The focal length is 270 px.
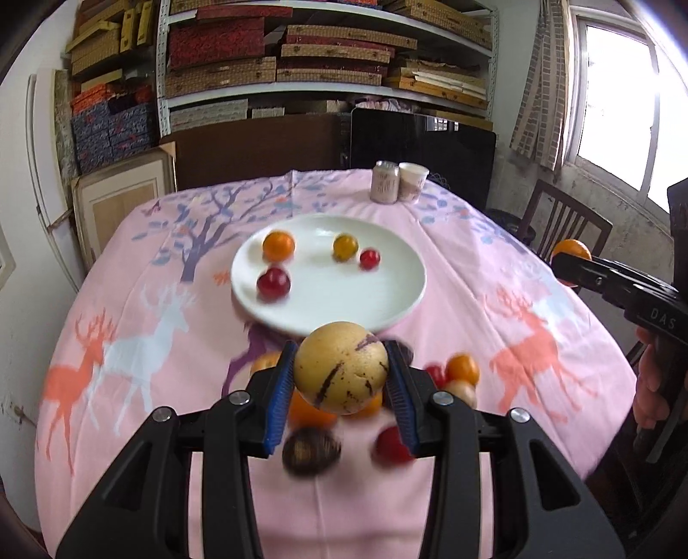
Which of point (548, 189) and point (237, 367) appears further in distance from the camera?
point (548, 189)

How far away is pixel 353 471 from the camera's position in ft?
0.585

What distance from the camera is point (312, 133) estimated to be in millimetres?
1143

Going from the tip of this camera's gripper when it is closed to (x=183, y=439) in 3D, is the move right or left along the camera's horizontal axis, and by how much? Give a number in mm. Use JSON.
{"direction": "left", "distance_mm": 46}

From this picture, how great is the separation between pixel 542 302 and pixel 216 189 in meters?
0.767

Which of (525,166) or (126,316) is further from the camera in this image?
(525,166)

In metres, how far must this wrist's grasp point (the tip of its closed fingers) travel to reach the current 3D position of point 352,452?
0.126

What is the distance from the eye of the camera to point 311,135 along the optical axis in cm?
114.3

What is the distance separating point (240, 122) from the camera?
1.011 metres

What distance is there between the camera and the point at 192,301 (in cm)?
31.3

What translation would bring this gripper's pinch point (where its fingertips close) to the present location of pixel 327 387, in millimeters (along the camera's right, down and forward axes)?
(-5, 3, -39)

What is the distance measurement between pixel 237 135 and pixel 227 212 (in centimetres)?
77.9

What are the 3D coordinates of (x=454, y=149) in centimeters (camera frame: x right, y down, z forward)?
(66.0, -77.0, 128.6)

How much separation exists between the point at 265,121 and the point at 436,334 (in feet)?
3.947

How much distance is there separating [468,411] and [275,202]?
1.885 ft

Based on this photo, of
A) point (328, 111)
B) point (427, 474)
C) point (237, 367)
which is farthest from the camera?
point (328, 111)

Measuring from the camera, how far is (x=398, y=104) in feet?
4.031

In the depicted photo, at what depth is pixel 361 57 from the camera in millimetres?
931

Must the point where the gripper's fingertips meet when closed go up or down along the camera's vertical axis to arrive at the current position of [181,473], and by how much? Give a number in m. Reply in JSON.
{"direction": "down", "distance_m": 0.018}

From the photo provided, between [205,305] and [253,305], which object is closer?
[253,305]

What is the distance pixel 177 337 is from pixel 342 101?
1.405 m

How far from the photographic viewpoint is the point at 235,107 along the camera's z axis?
99.6cm

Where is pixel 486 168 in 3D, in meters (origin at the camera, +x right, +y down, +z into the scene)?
(0.934, -0.734, 1.389)

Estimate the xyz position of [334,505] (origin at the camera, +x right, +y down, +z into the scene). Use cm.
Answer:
(-0.4, 17.4, 15.3)

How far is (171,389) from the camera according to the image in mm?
215

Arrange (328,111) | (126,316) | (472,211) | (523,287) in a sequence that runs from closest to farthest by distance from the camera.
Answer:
(126,316) → (523,287) → (472,211) → (328,111)

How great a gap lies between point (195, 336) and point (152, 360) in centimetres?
6.1
